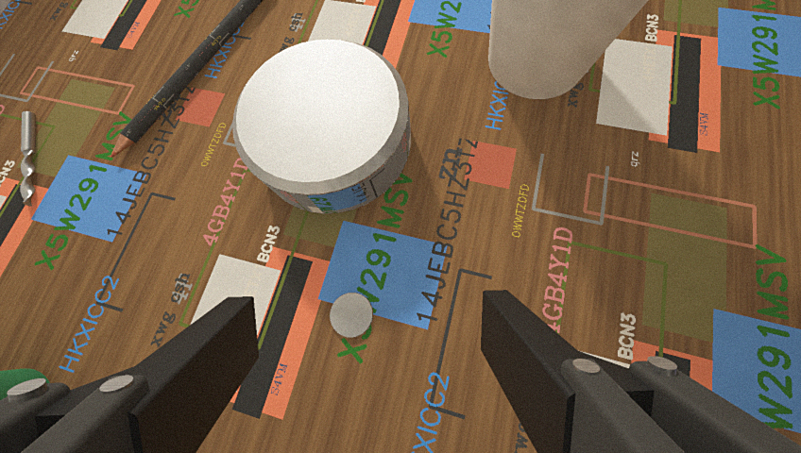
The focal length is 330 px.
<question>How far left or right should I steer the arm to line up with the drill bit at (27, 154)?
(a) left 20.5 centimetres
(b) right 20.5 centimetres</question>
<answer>a</answer>
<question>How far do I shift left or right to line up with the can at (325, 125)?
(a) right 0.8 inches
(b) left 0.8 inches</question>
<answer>b</answer>
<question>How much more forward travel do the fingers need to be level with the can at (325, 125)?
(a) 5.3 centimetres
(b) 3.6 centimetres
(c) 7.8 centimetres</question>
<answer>a</answer>
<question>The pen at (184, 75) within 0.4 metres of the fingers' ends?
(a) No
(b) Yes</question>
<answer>b</answer>
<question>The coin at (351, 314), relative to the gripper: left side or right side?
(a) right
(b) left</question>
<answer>b</answer>
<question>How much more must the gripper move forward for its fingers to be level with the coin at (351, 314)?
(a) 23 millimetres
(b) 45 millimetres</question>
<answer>b</answer>
